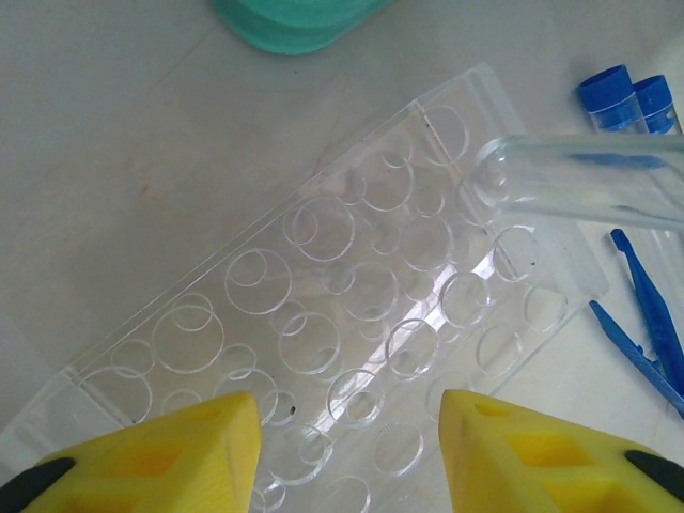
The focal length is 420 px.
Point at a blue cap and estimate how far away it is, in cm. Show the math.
Location: (609, 88)
Endpoints: (598, 74), (614, 105)
Apparent size = √((614 − 598)² + (105 − 74)²) = 35 px
Actual size ≈ 1.2 cm
Distance = focal length × actual size / apparent size = 420 × 1.2 / 35 = 14.4 cm
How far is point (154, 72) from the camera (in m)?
0.11
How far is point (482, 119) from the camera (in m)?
0.14
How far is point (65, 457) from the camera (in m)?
0.06
